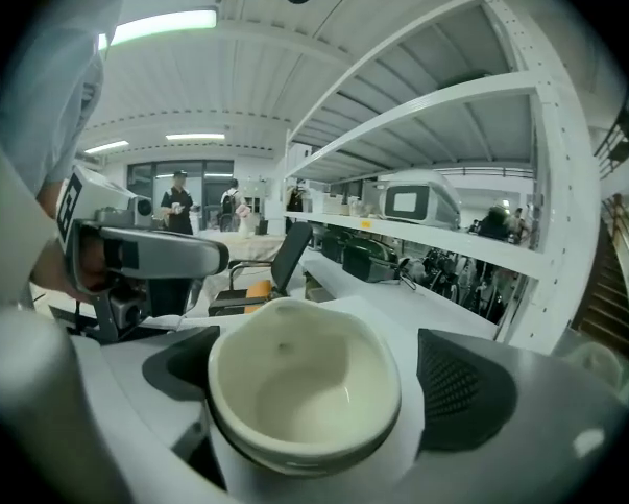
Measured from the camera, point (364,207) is thirty-eight inches away.
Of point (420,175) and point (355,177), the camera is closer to point (420,175).
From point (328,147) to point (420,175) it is twenty-two inches.
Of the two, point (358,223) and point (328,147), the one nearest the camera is point (358,223).
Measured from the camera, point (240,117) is ninety-one inches away.
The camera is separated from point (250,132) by one hundred nineteen inches.
